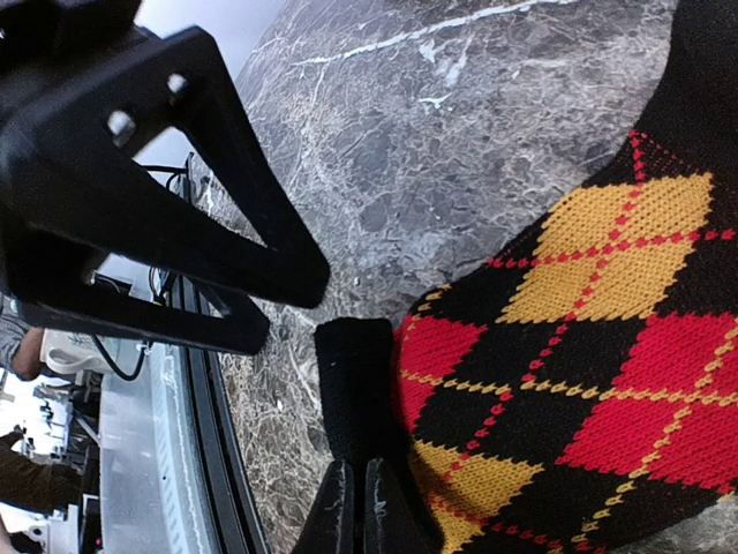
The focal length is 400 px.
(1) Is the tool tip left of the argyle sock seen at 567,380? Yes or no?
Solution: Yes
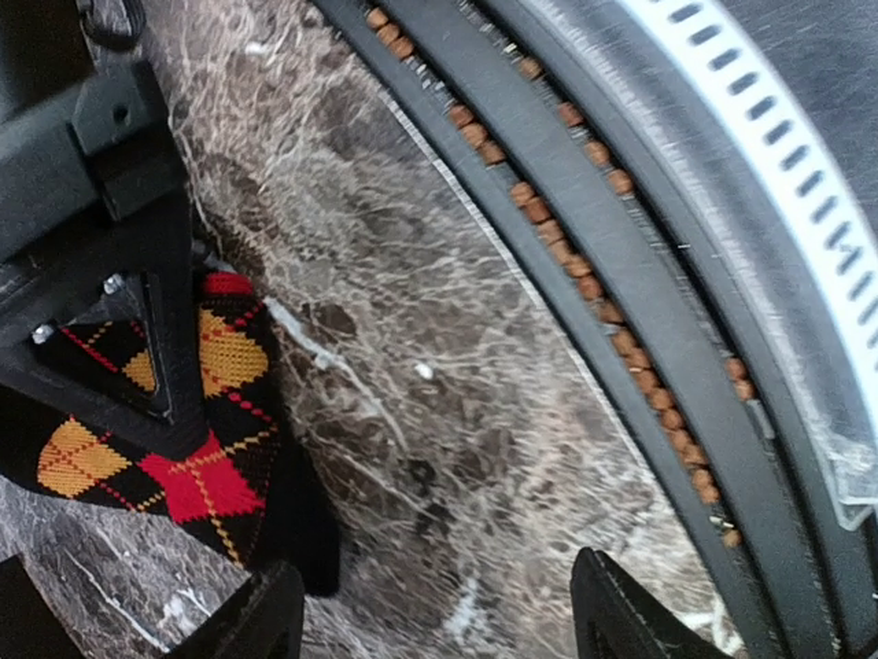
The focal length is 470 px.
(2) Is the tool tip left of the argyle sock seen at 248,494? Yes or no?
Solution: No
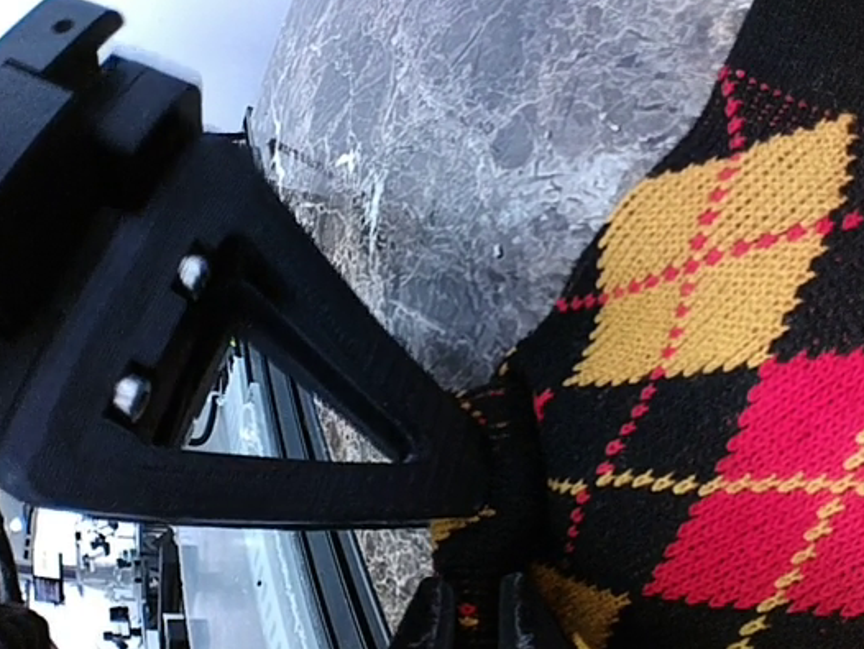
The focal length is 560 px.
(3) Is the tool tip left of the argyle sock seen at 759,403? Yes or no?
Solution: Yes
